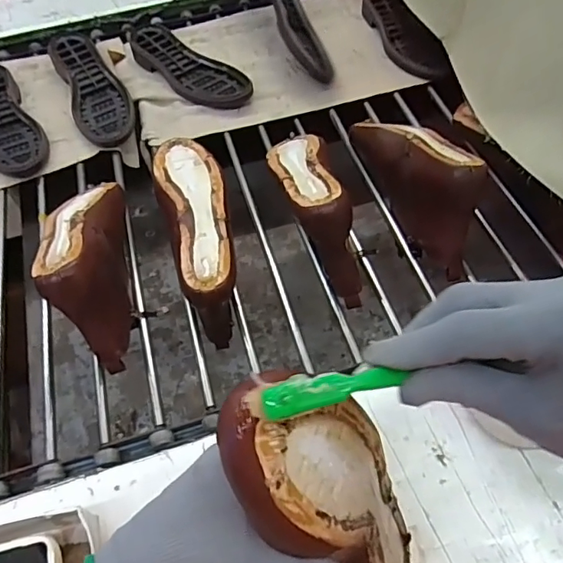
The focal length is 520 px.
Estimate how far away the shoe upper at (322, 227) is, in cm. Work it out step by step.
Endpoints: (280, 142), (361, 304)
Physical size ≈ 22.6 cm
Apparent size = √((361 − 280)² + (304 − 142)²) = 181 px
Depth = focal length × physical size ÷ apparent size = 520 × 22.6 ÷ 181 = 64.9 cm
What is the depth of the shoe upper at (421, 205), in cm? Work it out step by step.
Endpoints: (369, 122), (461, 280)
Physical size ≈ 23.4 cm
Apparent size = √((461 − 369)² + (280 − 122)²) = 183 px
Depth = focal length × physical size ÷ apparent size = 520 × 23.4 ÷ 183 = 66.5 cm
